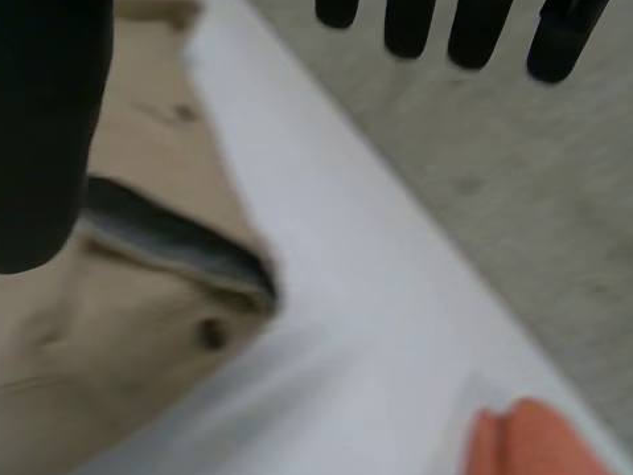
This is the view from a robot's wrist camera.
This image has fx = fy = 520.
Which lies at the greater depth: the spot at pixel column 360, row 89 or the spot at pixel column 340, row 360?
The spot at pixel column 360, row 89.
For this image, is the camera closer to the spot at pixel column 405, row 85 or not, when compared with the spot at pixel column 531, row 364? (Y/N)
N.
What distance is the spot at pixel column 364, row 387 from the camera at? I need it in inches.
About 14.8 inches.
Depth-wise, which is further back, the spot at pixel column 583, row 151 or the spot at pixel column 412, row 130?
The spot at pixel column 412, row 130.
